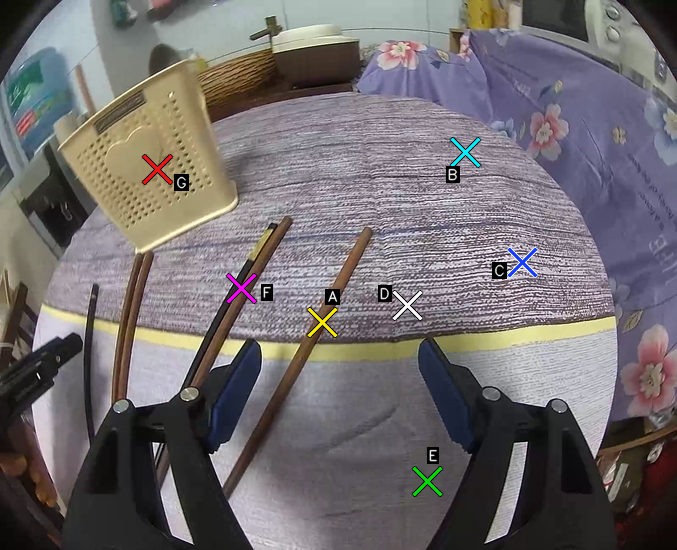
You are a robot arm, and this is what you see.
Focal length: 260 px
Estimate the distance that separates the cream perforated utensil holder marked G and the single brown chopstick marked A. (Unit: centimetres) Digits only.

19.1

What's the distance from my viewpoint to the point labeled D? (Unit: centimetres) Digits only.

15.1

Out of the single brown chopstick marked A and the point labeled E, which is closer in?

point labeled E

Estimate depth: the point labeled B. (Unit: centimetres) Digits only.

25.3

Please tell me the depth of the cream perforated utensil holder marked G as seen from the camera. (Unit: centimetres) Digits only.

17.2

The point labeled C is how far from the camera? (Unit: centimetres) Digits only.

15.2

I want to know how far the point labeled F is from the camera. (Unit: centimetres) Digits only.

16.9

